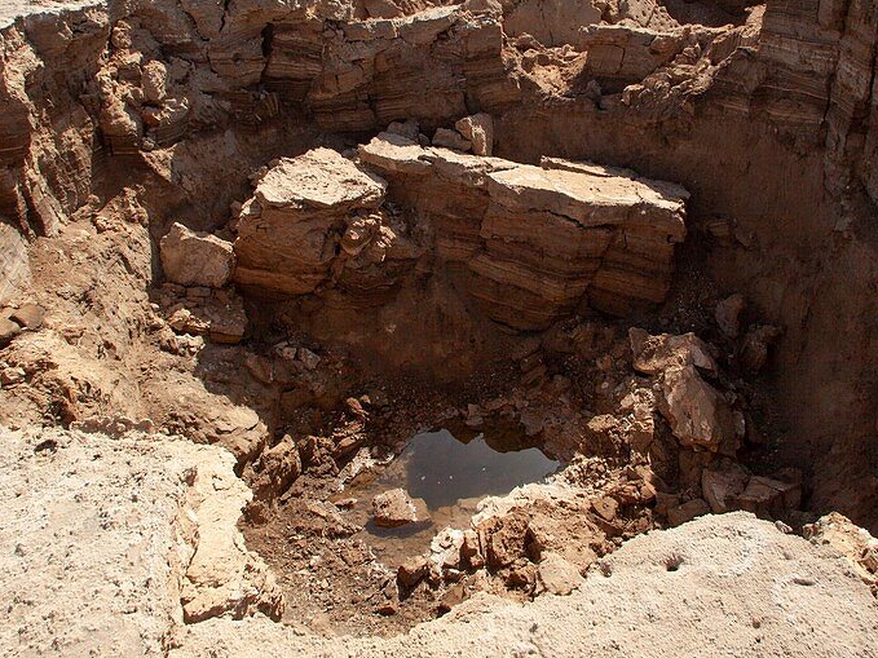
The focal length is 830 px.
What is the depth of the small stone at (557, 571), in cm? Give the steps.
Endpoints: (537, 574), (582, 574)
True span ≈ 30.4 cm
Span in the image = 582 - 537 = 45 px
Depth = focal length * true span / span in the image = 830 * 30.4 / 45 = 560.7 cm
